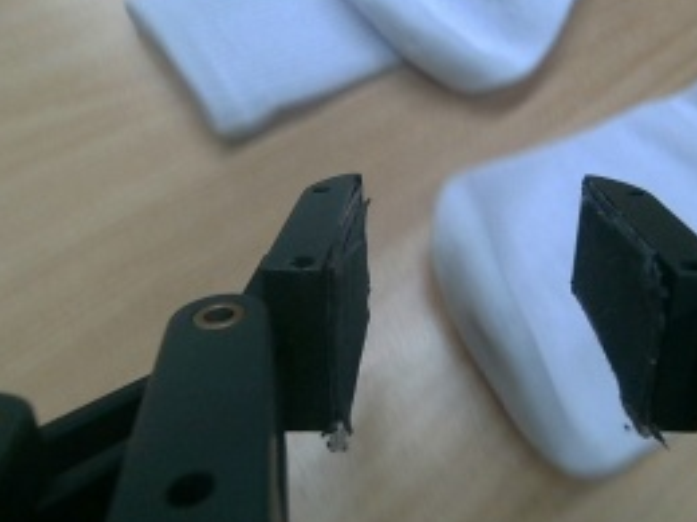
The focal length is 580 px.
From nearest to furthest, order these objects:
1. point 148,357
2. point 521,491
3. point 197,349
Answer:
point 197,349
point 521,491
point 148,357

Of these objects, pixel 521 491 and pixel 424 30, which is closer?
pixel 521 491

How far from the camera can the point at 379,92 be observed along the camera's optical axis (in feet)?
0.609

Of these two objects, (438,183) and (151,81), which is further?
(151,81)

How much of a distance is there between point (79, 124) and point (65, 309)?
0.061 meters

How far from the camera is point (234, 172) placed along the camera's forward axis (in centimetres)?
17.5

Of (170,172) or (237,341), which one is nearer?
(237,341)

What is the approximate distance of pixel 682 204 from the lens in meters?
0.159

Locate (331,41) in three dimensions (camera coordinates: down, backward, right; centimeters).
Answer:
(-7.4, -19.6, -0.5)

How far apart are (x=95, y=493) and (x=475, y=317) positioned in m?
0.099

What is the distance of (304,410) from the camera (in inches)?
3.39

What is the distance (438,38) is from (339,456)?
135mm

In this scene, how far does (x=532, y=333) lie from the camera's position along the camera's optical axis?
14.5cm

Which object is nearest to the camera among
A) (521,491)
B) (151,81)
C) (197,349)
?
(197,349)

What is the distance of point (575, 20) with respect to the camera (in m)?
0.196

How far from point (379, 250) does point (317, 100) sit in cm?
5.7

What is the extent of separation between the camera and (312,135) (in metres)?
0.180

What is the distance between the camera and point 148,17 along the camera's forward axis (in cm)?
20.7

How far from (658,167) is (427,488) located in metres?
0.115

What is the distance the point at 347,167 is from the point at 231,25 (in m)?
0.072

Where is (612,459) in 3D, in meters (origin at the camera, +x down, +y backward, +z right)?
(0.047, -0.131, 0.062)

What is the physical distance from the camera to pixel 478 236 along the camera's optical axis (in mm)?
156

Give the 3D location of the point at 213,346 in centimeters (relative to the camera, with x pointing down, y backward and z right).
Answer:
(1.0, -7.3, -1.6)
